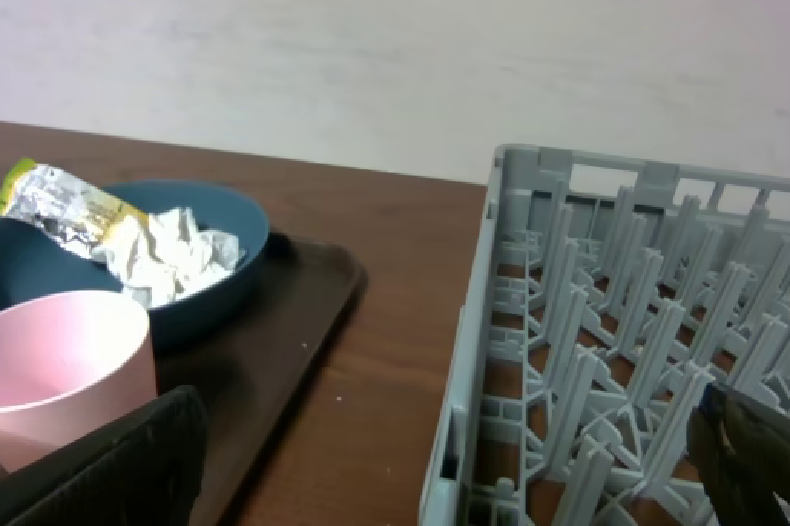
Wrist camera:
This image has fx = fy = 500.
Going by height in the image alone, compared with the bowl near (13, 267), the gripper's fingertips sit lower.
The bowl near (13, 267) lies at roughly 14.0 inches from the camera.
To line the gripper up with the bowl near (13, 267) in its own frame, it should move 12.2 inches to the left and 3.5 inches down.
